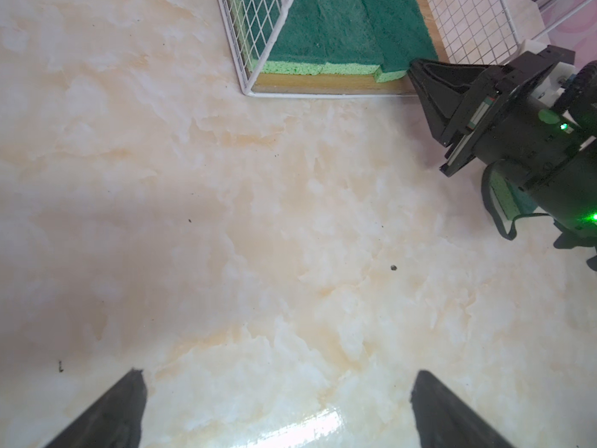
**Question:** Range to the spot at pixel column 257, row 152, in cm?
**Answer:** 23.8

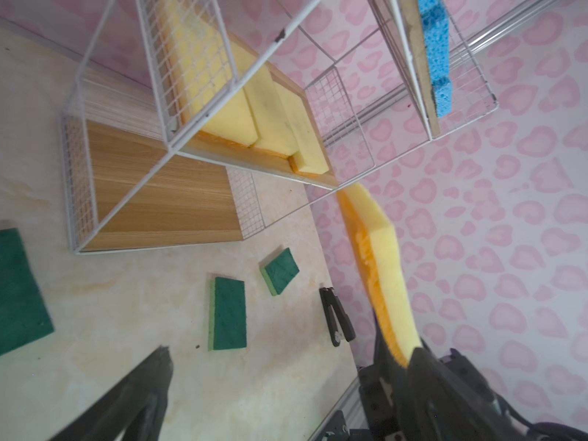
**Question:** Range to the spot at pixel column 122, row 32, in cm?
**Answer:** 41.3

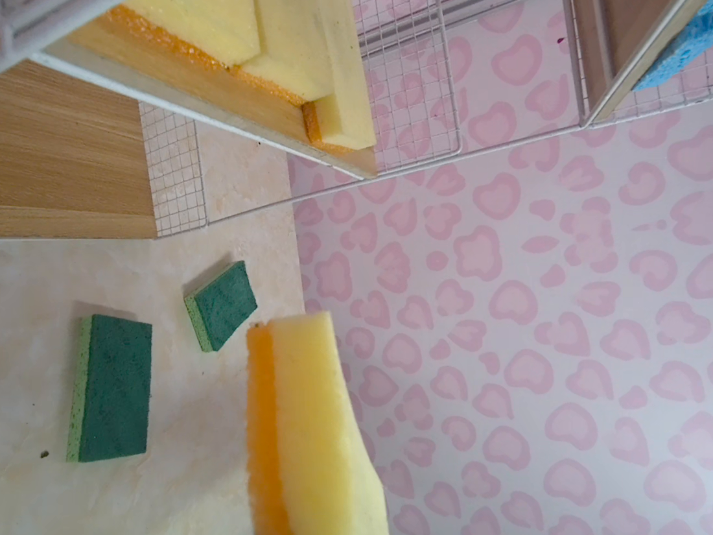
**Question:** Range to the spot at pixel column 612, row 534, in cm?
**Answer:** 73.9

